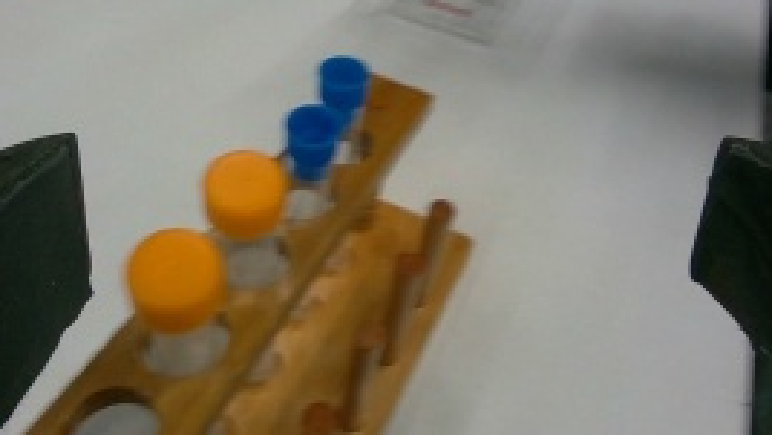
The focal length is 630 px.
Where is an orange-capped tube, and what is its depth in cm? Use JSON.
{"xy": [177, 266], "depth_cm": 13.2}
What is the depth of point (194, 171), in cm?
33.0
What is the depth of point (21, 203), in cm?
7.3
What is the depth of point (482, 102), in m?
0.389
